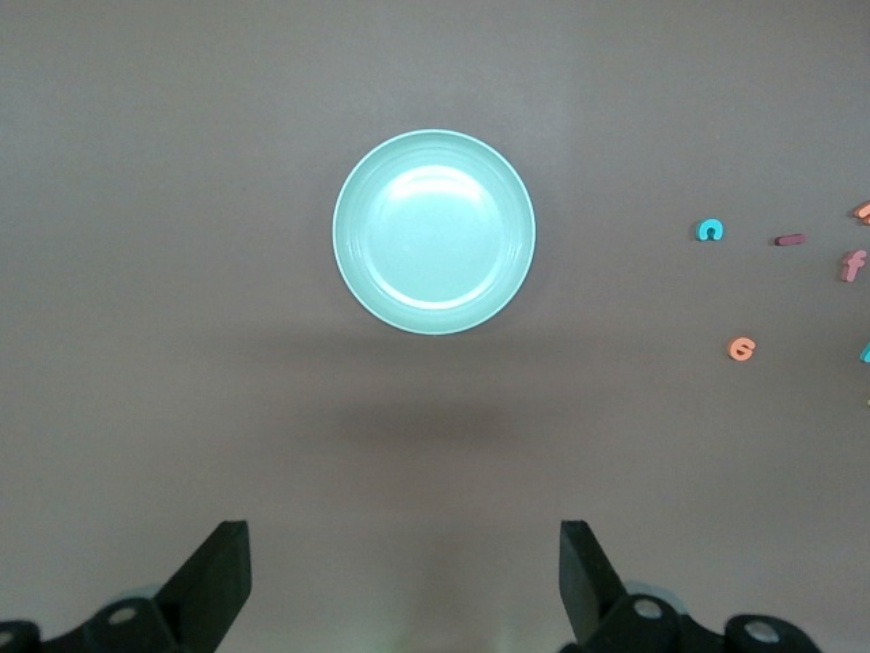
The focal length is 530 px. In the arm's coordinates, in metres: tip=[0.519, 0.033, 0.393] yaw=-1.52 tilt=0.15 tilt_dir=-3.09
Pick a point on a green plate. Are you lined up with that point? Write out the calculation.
Green plate: at (432, 221)
Spot straight below the gripper: (428, 301)
Gap right in the picture ≈ 0.006 m
Gap up in the picture ≈ 0.082 m
Picture right, in the arm's axes = (cos(yaw), sin(yaw)) = (cos(-1.52), sin(-1.52)) = (0.051, -0.999)
Picture up, in the arm's axes = (-sin(yaw), cos(yaw)) = (0.999, 0.051)
Move = gap right * picture right + gap up * picture up = 0.006 * (0.051, -0.999) + 0.082 * (0.999, 0.051) = (0.082, -0.002) m
New position = tip + move = (0.519, 0.033) + (0.082, -0.002) = (0.601, 0.031) m
Distance to move = sqrt(0.082^2 + (-0.002)^2) = 0.082 m
Lined up (within 0.02 m)? 0.082 >= 0.02, so no
